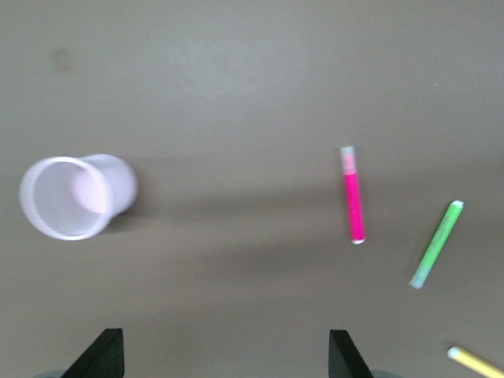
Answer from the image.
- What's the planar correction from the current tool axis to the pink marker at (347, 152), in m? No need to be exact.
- Right: 0.14 meters and up: 0.11 meters.
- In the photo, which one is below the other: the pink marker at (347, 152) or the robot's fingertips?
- The robot's fingertips.
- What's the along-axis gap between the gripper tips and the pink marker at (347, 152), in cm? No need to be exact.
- 30 centimeters.
